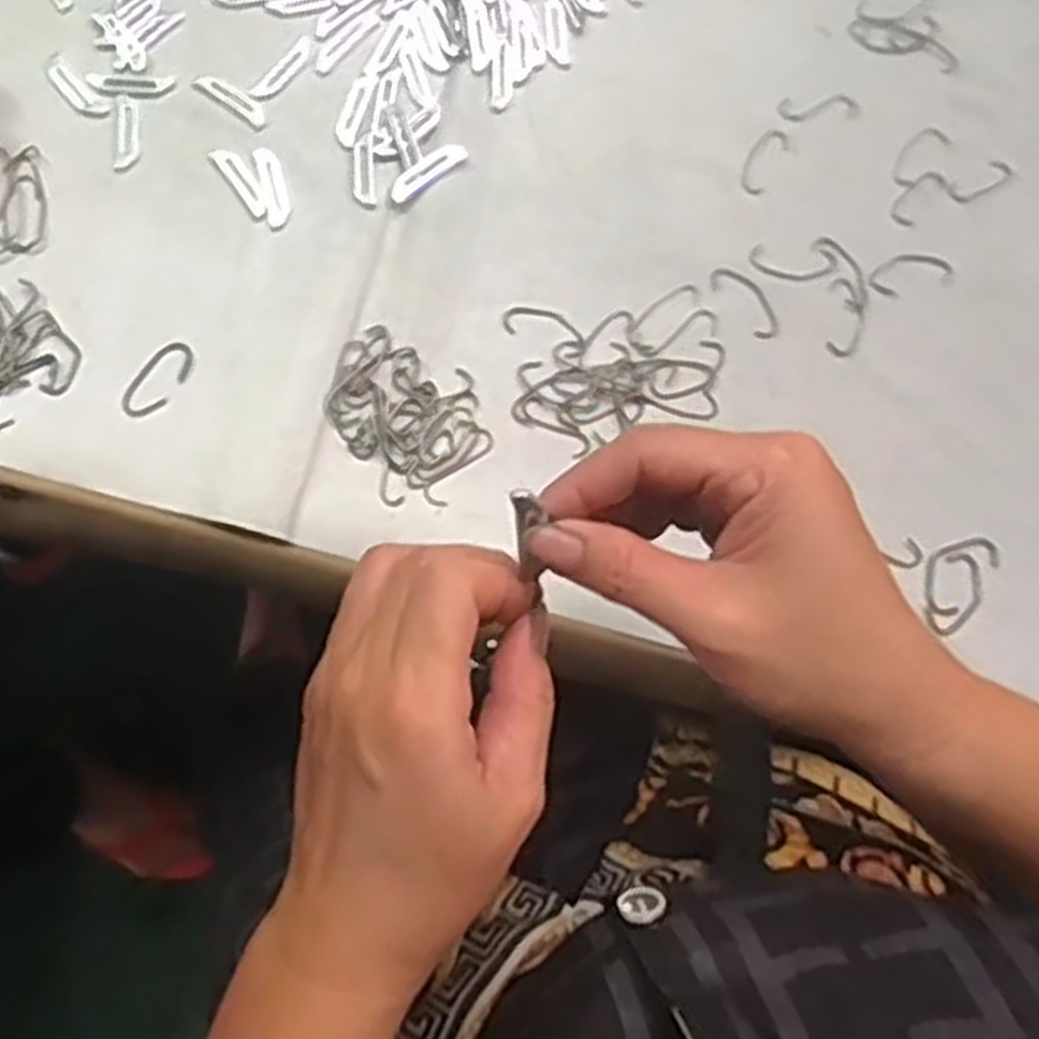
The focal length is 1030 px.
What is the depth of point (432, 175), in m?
0.49
